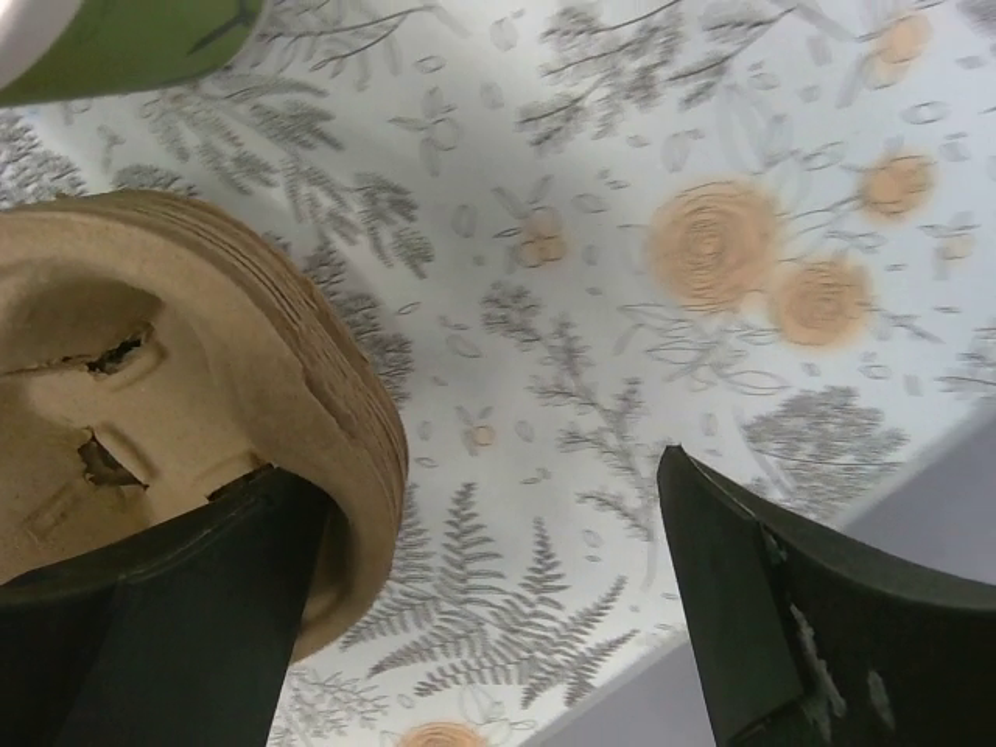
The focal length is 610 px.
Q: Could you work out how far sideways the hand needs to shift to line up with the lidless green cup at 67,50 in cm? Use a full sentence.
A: I need to move sideways to line up with the lidless green cup at 67,50, and the move is 5.4 cm to the left.
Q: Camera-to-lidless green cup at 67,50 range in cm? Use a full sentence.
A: The camera sees the lidless green cup at 67,50 at a depth of 7.7 cm.
